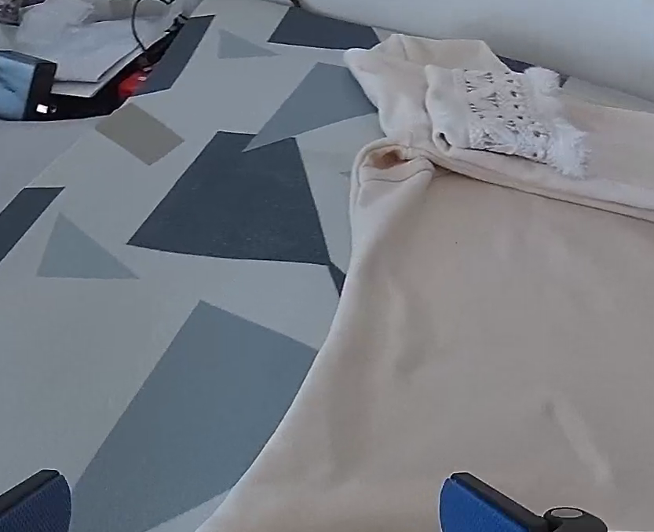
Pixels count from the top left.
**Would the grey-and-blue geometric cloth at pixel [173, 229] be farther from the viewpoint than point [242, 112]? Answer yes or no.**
No.

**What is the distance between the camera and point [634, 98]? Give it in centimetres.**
54.2 centimetres.

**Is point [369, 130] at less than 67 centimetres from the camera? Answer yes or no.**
Yes.

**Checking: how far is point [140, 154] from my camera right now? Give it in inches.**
15.0 inches.

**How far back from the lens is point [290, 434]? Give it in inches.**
8.7 inches.

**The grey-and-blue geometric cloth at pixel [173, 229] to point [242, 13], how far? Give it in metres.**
0.328 metres.

